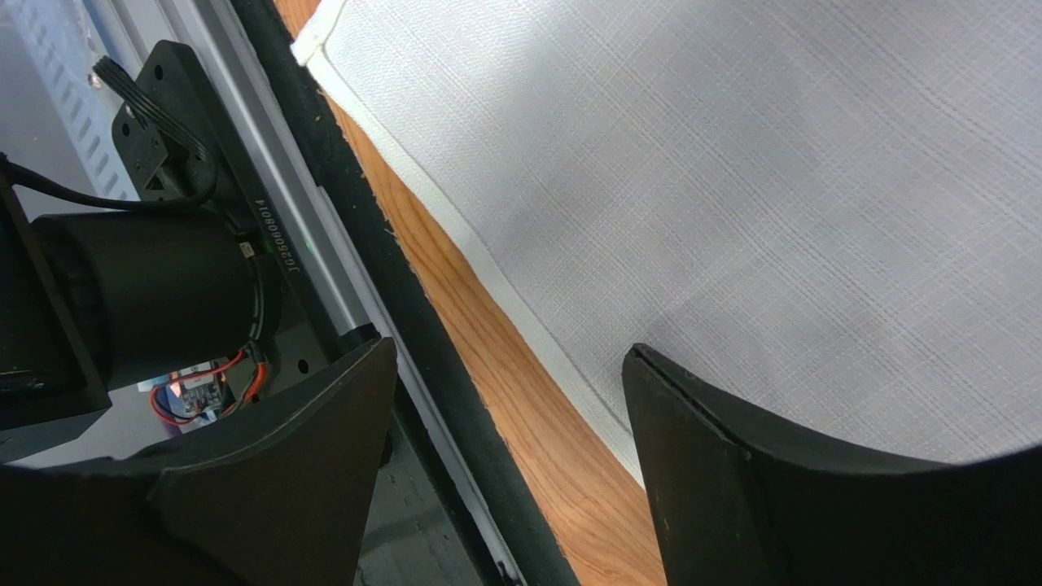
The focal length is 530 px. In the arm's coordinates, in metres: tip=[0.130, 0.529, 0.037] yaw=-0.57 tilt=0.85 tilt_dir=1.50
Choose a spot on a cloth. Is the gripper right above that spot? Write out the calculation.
Cloth: at (725, 180)
Where the gripper would land: (544, 335)
Error right in the picture: about 0.053 m
Error up in the picture: about 0.047 m
Picture right, in the arm's axes = (cos(yaw), sin(yaw)) = (cos(-0.57), sin(-0.57)) = (0.842, -0.540)
Picture up, in the arm's axes = (-sin(yaw), cos(yaw)) = (0.540, 0.842)
Move = error right * picture right + error up * picture up = 0.053 * (0.842, -0.540) + 0.047 * (0.540, 0.842) = (0.070, 0.011) m
Target = tip + move = (0.130, 0.529) + (0.070, 0.011) = (0.200, 0.540) m
Distance to move = sqrt(0.070^2 + 0.011^2) = 0.071 m
Lined up (within 0.02 m)? 0.071 >= 0.02, so no
